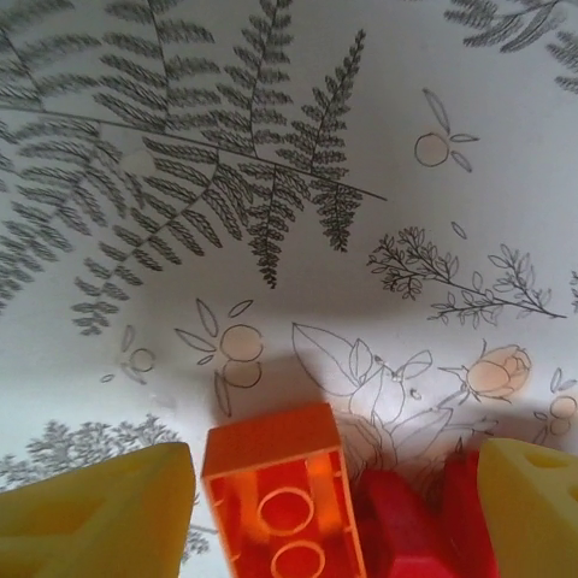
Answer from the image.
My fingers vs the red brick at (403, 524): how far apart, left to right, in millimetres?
Right 17 mm

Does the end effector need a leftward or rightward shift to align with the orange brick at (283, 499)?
Left

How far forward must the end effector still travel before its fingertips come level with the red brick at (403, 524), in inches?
0.4 in

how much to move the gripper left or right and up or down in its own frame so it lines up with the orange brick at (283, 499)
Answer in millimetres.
Left 13 mm; down 22 mm

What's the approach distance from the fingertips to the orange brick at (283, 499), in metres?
0.009 m

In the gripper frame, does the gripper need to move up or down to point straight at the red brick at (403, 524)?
Down

